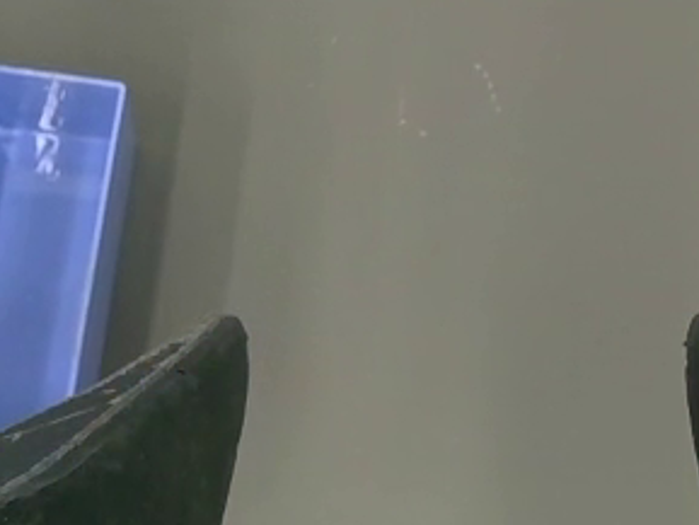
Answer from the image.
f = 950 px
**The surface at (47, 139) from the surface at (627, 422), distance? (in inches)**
12.3 in

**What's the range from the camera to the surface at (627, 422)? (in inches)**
18.1 in

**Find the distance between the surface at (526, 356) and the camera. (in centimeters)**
46.6 cm

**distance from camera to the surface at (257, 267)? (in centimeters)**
46.8 cm

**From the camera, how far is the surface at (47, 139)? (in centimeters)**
47.1 cm

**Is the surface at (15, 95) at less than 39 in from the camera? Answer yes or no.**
Yes

